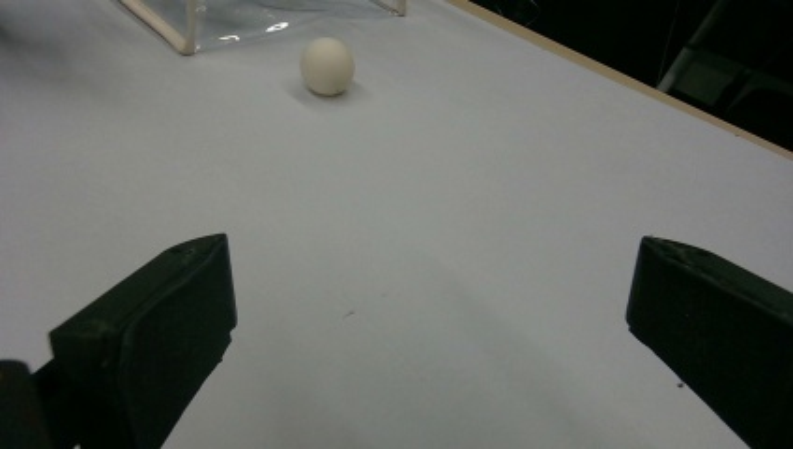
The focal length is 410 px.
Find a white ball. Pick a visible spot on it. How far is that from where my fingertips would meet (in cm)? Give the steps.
Where the fingertips would meet: pixel (428, 247), depth ≈ 11.2 cm
White ball: pixel (326, 60), depth ≈ 28.4 cm
Forward = object depth - fingertip depth = 28.4 - 11.2 = 17.2 cm
Right of the fingertips ≈ -5.7 cm
Down from the fingertips ≈ -12.0 cm
Total distance = √(forward² + right² + down²) = √(17.2² + (-5.7)² + (-12.0)²) = 21.7 cm
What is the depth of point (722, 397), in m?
0.069
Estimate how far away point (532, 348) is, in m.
0.181
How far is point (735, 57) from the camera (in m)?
1.266
